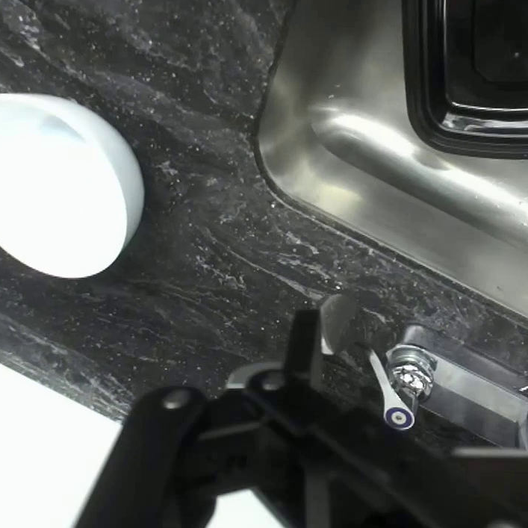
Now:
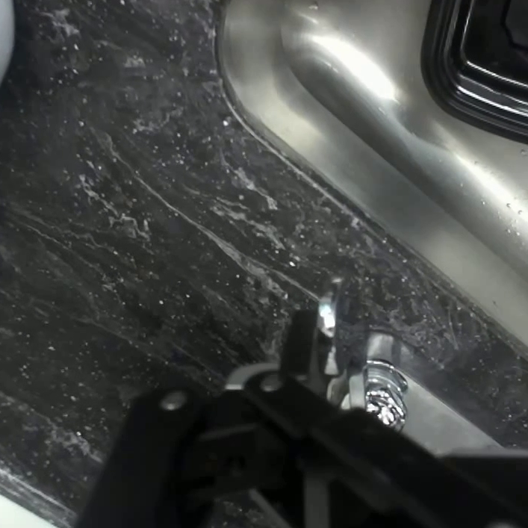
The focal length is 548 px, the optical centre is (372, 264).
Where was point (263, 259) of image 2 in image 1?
[319, 288]
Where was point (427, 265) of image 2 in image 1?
[432, 270]
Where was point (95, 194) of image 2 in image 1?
[208, 266]
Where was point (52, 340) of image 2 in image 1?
[199, 363]
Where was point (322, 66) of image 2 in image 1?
[346, 137]
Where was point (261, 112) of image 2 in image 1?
[297, 190]
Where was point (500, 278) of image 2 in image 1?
[516, 266]
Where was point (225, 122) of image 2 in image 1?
[272, 205]
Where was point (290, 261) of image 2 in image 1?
[336, 286]
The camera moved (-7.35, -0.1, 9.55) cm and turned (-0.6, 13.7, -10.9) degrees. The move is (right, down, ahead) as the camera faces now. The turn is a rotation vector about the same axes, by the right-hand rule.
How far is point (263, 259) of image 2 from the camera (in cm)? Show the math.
Match in image 1: (319, 288)
Lens distortion: small
Corrected for the turn = (319, 288) rotated by (0.6, -13.7, 10.9) degrees = (178, 259)
Shift in x = 178 - 263 = -85 px
Pixels from centre = 178 - 372 = -194 px
Depth = (focal length × move right - pixels from centre × move ahead) / shift = (548 × (-7.35) - (-194) × 9.55) / (-85) = (-4027.8 - (-1852.7)) / (-85) = -2175.1 / (-85) = 25.6 cm
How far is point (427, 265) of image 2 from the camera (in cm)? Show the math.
Match in image 1: (432, 270)
Lens distortion: small
Corrected for the turn = (432, 270) rotated by (0.6, -13.7, 10.9) degrees = (299, 263)
Shift in x = 299 - 427 = -128 px
Pixels from centre = 299 - 372 = -73 px
Depth = (focal length × move right - pixels from centre × move ahead) / shift = (548 × (-7.35) - (-73) × 9.55) / (-128) = (-4027.8 - (-697.15)) / (-128) = -3330.65 / (-128) = 26.0 cm
